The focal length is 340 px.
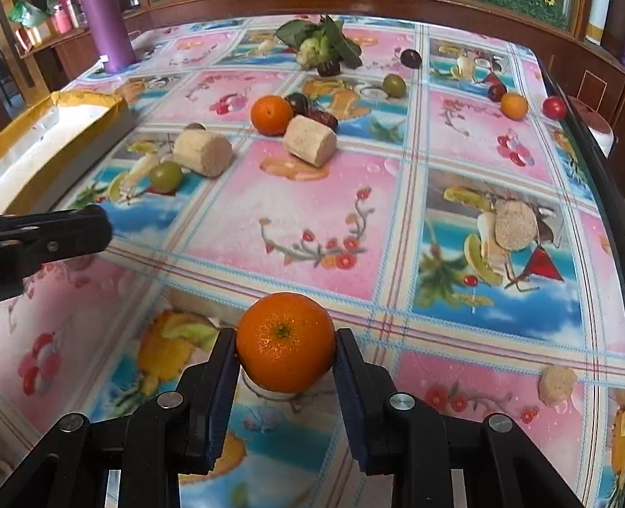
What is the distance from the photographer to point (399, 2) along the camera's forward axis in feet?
2.98

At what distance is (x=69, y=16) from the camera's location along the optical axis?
1.09m

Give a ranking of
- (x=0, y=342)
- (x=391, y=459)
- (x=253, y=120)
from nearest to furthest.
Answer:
(x=391, y=459), (x=0, y=342), (x=253, y=120)

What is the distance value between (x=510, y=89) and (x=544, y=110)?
0.199 feet

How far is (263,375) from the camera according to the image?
10.0 centimetres

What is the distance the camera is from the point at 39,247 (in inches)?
4.31

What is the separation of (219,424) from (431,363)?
12.1cm

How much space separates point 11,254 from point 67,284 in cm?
12.9

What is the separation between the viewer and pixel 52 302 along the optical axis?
0.18 m

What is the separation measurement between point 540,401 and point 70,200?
0.39 meters

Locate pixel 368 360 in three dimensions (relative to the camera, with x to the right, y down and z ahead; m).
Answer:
(0.029, 0.054, 0.162)

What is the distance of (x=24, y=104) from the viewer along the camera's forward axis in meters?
2.54

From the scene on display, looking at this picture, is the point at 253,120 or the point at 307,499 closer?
the point at 307,499

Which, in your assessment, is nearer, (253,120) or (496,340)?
(496,340)

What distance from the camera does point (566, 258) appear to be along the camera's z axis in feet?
0.63

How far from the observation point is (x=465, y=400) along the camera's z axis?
145 mm

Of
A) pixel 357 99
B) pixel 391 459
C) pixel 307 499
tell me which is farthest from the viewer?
pixel 357 99

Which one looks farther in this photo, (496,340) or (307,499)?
(496,340)

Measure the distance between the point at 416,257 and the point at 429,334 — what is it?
5.1 centimetres

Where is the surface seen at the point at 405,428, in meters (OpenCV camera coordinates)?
(0.022, 0.040, 0.068)

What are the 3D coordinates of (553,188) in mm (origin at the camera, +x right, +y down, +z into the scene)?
(213, -56, 234)

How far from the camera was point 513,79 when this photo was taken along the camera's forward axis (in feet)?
1.15

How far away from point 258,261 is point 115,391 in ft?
0.38
